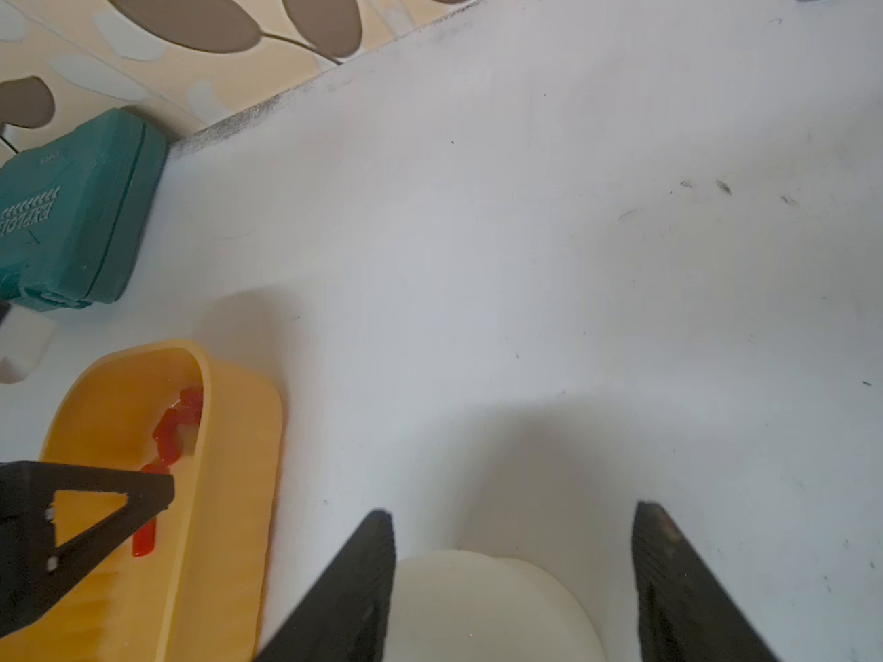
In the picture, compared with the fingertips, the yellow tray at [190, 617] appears lower.
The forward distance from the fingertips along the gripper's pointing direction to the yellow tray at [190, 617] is 7 centimeters.
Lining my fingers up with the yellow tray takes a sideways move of 16 centimeters left.
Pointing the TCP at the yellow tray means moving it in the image down.
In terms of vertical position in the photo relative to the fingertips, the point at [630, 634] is further down.
